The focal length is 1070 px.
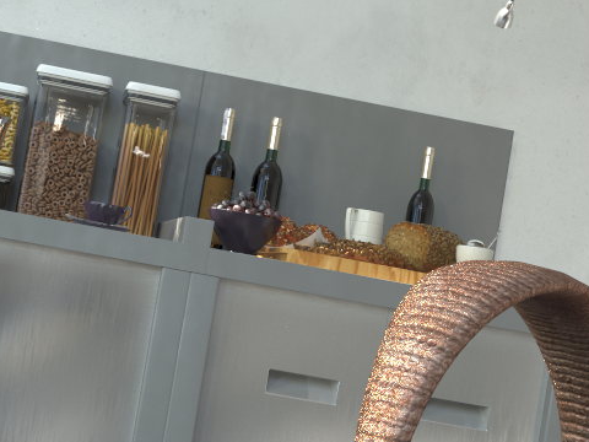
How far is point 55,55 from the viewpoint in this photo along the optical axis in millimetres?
2471

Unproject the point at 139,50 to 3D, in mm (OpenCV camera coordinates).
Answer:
(-365, -404, 2526)

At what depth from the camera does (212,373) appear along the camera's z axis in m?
2.00

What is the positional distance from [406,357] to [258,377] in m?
1.76

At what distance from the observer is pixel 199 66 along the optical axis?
2.56m

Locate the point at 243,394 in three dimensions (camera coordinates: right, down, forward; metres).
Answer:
(-0.10, 0.32, 2.01)

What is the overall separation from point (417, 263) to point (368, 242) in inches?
5.4

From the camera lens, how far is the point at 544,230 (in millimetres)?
2734

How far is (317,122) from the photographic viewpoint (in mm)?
2606

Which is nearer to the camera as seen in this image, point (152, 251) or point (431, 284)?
point (431, 284)

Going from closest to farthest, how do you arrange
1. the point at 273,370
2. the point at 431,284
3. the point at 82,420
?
the point at 431,284 → the point at 82,420 → the point at 273,370

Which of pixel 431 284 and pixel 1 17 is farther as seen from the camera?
pixel 1 17

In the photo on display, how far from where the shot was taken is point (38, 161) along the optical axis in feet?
7.66

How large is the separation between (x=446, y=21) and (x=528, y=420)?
1.04 meters

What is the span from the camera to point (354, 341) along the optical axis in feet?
6.75

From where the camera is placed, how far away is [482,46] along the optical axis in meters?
2.71

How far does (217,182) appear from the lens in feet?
8.05

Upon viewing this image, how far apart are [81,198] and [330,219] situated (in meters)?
0.61

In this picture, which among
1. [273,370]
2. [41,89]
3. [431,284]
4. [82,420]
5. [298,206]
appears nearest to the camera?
[431,284]

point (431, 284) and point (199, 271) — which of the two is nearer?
point (431, 284)

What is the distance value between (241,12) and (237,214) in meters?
0.74

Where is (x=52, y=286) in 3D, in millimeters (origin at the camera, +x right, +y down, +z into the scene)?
(-447, 121, 1935)

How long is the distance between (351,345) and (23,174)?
82cm
